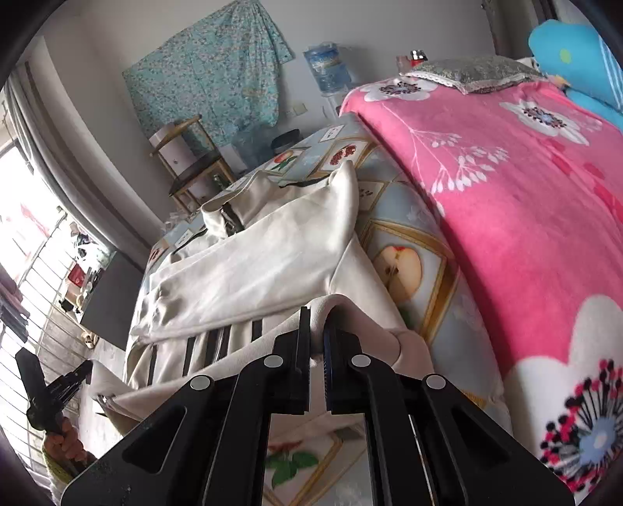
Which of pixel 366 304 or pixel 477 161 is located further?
pixel 477 161

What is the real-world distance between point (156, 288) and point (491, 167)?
0.604 m

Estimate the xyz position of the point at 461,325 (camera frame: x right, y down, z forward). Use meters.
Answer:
(0.125, 0.061, 0.176)

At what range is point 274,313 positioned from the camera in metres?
0.266

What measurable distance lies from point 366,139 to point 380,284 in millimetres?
337

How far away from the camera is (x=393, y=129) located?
41.6cm

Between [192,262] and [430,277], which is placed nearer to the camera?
[430,277]

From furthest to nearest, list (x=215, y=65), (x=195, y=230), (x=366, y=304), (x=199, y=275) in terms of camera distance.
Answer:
1. (x=215, y=65)
2. (x=195, y=230)
3. (x=199, y=275)
4. (x=366, y=304)

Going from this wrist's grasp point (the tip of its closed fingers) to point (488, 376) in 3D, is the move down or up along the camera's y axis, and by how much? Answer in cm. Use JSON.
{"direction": "down", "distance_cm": 6.2}

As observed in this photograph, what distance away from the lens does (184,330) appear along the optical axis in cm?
30.6

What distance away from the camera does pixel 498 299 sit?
18.0cm

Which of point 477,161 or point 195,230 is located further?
point 195,230

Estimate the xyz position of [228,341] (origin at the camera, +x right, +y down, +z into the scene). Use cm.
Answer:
(-11.0, 10.5, 26.7)

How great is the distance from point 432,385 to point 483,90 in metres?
0.728

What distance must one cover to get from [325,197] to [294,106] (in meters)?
1.703

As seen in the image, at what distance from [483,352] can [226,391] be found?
0.197 metres

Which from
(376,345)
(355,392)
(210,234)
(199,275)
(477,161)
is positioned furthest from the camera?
(210,234)

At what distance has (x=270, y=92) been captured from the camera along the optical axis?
149.4cm

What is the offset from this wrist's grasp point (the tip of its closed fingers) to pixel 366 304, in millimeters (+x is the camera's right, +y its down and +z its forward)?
(41, 7, 75)

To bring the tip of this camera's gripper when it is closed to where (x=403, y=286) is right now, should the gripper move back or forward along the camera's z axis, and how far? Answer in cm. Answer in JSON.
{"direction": "forward", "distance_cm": 9.6}

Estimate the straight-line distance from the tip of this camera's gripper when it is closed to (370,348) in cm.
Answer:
3.2

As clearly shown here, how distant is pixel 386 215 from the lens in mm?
289

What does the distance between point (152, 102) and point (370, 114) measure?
1.907 metres

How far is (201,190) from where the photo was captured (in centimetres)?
170.3

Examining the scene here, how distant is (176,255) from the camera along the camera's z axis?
474 millimetres

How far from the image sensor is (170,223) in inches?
58.98

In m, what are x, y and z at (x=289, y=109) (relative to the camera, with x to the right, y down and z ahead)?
(-0.232, -1.167, 1.640)
